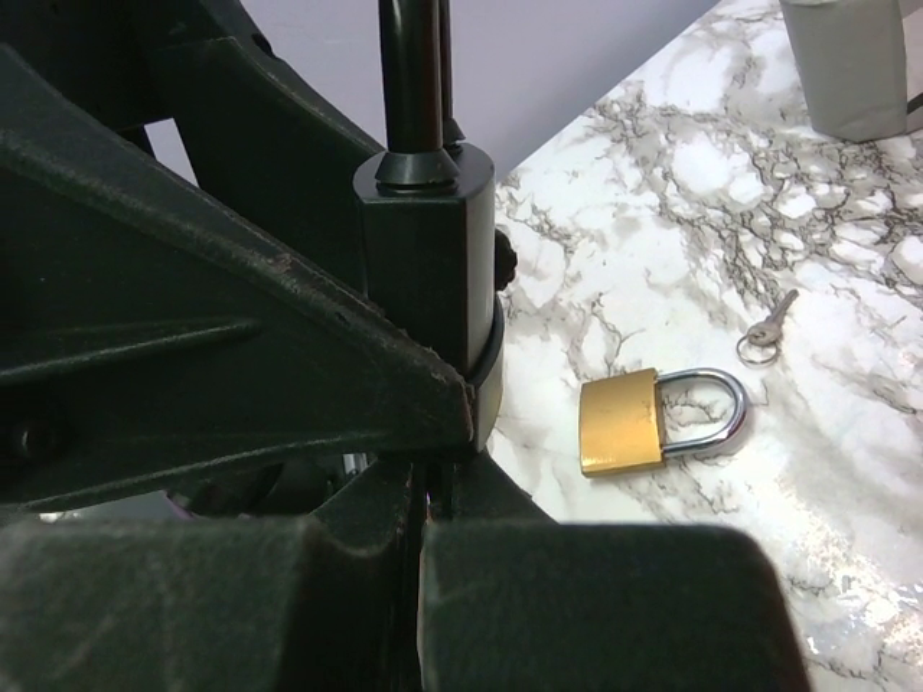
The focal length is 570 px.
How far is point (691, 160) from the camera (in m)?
0.469
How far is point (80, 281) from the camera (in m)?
0.082
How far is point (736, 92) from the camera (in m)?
0.485
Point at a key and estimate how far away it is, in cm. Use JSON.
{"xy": [765, 332], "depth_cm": 34.4}
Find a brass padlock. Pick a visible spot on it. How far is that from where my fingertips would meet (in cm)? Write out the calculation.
Where the fingertips would meet: pixel (442, 424), depth ≈ 14.9 cm
Brass padlock: pixel (620, 407), depth ≈ 35.5 cm
Ahead = object depth − fingertip depth = 35.5 − 14.9 = 20.6 cm
Right of the fingertips ≈ 10.3 cm
Down from the fingertips ≈ 1.7 cm
Total distance = √(ahead² + right² + down²) = √(20.6² + 10.3² + 1.7²) = 23.1 cm
